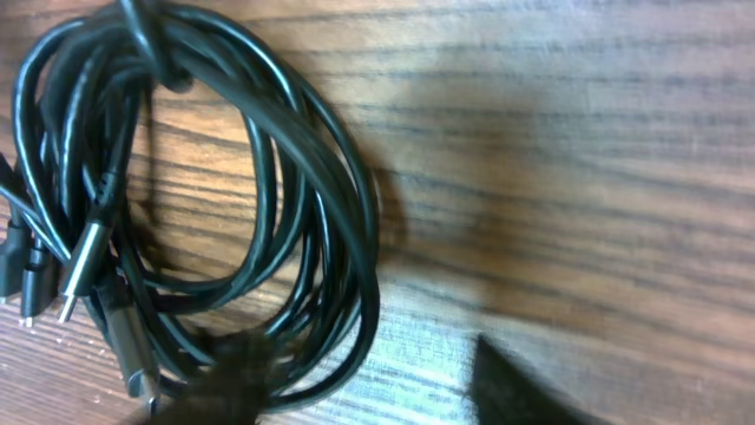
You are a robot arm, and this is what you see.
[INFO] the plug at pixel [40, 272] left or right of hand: Left.
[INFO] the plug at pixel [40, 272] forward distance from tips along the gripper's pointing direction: 4.5 cm.
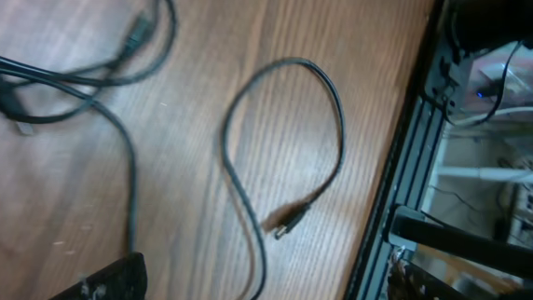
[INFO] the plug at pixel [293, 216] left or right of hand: Right.
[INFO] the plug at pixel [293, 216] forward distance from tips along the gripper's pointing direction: 17.5 cm.
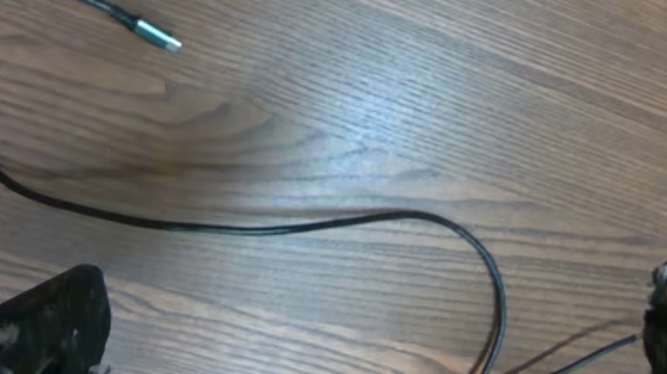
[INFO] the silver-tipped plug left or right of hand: Left.
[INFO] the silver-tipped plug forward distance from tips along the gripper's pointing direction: 24.8 cm.
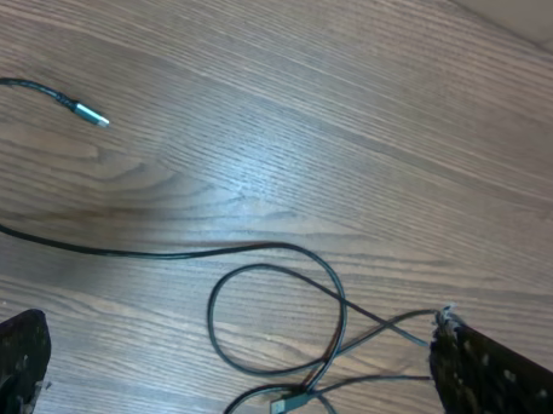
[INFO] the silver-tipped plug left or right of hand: Left.
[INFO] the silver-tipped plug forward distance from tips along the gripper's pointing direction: 25.1 cm.
